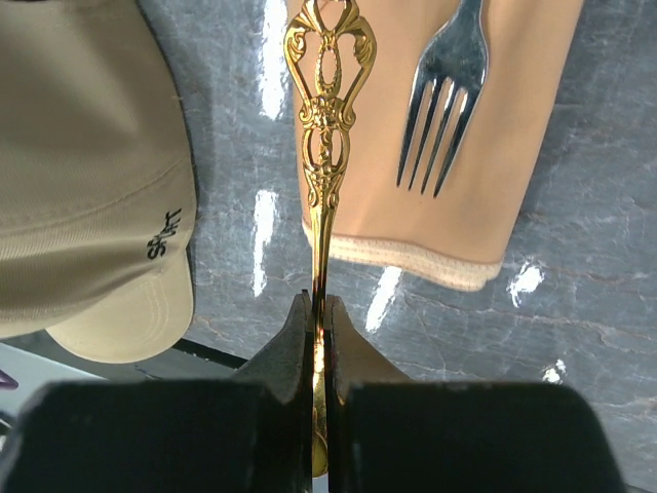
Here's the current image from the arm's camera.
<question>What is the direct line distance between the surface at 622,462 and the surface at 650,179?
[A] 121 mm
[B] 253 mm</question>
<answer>[B]</answer>
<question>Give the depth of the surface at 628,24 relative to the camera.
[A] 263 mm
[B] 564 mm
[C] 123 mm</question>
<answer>[C]</answer>
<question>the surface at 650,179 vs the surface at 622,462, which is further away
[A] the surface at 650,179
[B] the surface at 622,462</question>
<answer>[B]</answer>
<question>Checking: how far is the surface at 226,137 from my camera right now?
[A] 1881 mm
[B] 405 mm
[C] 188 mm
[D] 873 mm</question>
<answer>[C]</answer>
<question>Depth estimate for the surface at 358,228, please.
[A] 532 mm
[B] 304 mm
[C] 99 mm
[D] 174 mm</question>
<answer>[D]</answer>
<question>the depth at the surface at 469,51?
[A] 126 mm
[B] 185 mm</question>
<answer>[A]</answer>
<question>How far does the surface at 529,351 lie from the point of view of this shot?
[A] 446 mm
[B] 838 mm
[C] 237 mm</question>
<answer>[C]</answer>
